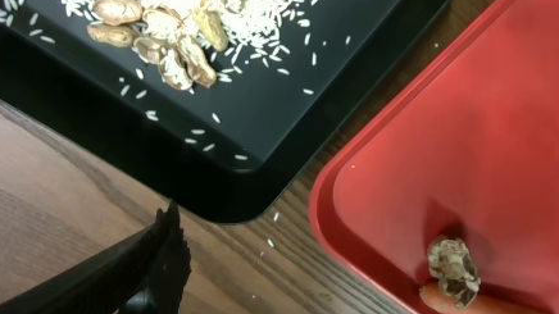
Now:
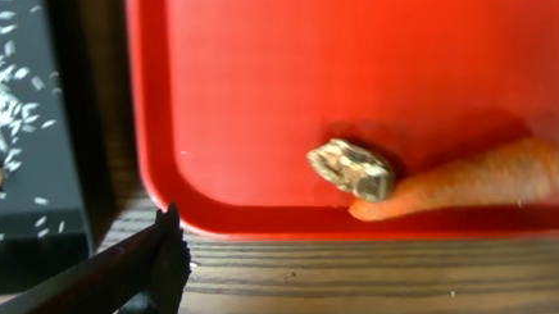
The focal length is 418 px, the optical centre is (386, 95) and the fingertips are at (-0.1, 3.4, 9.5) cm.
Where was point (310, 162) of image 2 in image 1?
[437, 245]
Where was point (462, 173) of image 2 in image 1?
out of view
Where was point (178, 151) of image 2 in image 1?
[350, 163]
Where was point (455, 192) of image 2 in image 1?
out of view
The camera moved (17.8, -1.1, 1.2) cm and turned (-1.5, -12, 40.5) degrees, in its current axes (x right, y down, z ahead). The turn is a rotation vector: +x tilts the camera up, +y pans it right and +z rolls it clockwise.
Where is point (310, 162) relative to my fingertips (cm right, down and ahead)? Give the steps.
Match in image 1: (437, 245)
Lens distortion: small
With the camera's turn undone = (437, 245) rotated by (1.5, 12, -40.5) degrees = (611, 140)
Parallax in x = 611 - 310 = 301 px
Pixels from centre = 611 - 386 = 225 px
Depth = (focal length * move right - pixels from centre * move ahead) / parallax = (418 * 17.8 - 225 * 1.2) / 301 = (7440.4 - 270) / 301 = 7170.4 / 301 = 23.8 cm
Right of the camera = (x - centre x) * depth / focal length = (310 - 386) * 23.8 / 418 = -4.3 cm
Down from the camera = (y - centre y) * depth / focal length = (162 - 95) * 23.8 / 418 = 3.8 cm
From the fingertips = (right, down, depth) - fingertips = (-4.3, 3.8, 23.8) - (-0.1, 3.4, 9.5) = (-4.2, 0.4, 14.3) cm
Is that point where the fingertips would close? no
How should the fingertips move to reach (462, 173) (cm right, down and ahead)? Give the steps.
Match in image 1: out of view, so can't triangulate
Depth: about 24.4 cm
Right of the camera = (x - centre x) * depth / focal length = (462 - 386) * 24.4 / 418 = 4.4 cm
Down from the camera = (y - centre y) * depth / focal length = (173 - 95) * 24.4 / 418 = 4.6 cm
From the fingertips = (right, down, depth) - fingertips = (4.4, 4.6, 24.4) - (-0.1, 3.4, 9.5) = (4.5, 1.2, 14.9) cm
Is that point where the fingertips would close? no
